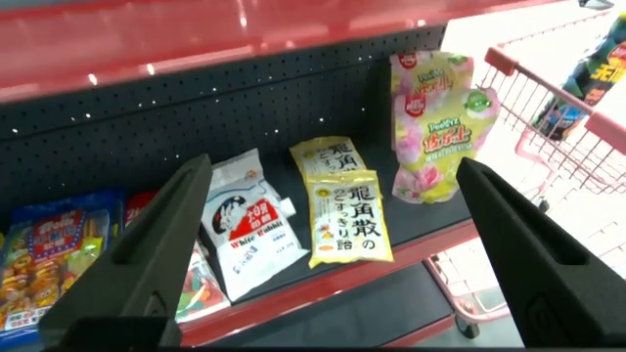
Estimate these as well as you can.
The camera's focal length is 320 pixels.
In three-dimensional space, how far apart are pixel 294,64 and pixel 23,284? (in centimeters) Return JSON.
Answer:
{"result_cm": 52.6}
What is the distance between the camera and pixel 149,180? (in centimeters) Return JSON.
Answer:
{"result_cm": 60.5}
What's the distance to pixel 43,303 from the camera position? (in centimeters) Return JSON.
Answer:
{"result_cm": 43.5}
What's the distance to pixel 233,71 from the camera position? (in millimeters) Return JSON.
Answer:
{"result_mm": 521}
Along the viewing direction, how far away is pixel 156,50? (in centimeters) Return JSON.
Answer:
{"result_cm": 17.4}
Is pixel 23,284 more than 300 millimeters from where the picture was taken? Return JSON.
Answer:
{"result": true}
